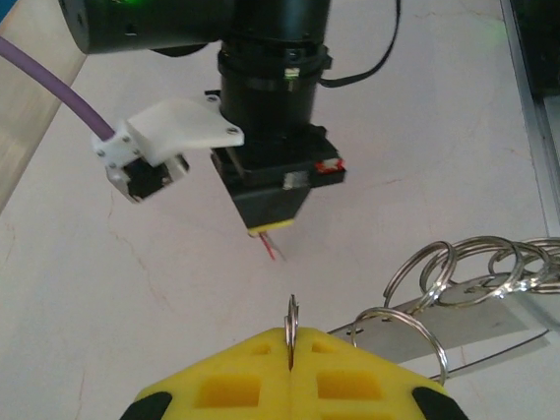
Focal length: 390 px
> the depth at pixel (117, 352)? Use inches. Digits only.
15.4
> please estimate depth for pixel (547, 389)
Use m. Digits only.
0.253
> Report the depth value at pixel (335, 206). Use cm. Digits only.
38.0
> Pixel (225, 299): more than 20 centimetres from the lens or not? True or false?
true
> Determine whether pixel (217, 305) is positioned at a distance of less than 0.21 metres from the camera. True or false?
false
